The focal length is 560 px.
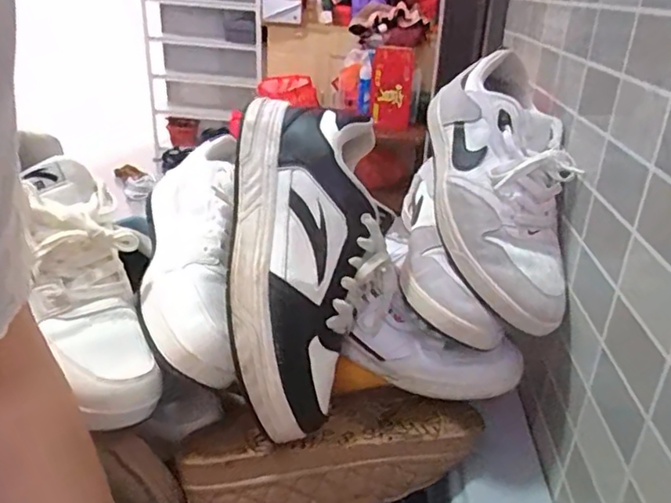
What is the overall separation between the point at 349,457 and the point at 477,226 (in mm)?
208

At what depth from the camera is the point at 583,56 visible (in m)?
0.433

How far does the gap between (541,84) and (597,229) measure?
0.201 metres

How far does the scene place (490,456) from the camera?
465 millimetres

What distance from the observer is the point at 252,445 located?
1.454ft

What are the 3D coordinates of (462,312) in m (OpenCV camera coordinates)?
(0.098, 0.047, 0.427)

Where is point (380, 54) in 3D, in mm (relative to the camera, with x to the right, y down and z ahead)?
(204, -880, 2490)

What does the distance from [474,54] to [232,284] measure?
1060 millimetres

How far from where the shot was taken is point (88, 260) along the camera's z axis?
0.440 meters

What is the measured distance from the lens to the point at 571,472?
0.412 m

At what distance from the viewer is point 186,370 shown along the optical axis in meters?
0.426

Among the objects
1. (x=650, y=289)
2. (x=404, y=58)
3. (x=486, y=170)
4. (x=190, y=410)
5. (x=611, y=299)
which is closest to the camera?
(x=650, y=289)

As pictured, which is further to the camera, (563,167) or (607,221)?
(563,167)

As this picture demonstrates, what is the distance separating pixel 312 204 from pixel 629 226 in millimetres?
225

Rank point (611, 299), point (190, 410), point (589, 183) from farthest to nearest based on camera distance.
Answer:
point (190, 410)
point (589, 183)
point (611, 299)

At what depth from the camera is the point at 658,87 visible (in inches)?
12.27

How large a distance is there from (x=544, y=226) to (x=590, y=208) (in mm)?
51

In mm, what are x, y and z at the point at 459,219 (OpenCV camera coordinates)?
(100, -26, 446)

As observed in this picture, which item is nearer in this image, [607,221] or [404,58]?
[607,221]

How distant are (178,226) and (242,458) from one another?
0.717ft

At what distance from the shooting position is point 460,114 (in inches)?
19.40

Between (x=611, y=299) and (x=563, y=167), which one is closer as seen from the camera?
(x=611, y=299)

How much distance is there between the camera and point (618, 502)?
328 millimetres
